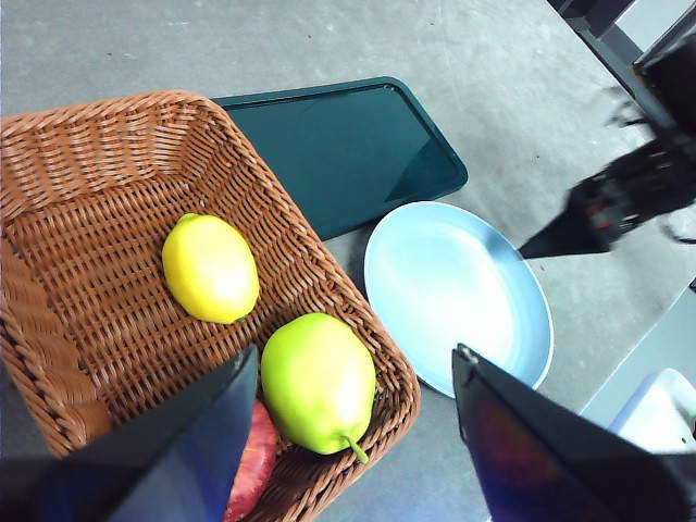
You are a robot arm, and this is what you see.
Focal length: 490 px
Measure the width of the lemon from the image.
2.2 inches

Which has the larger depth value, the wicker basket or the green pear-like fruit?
The wicker basket

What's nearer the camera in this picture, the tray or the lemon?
The lemon

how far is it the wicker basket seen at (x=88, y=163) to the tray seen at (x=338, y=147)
8.9 inches

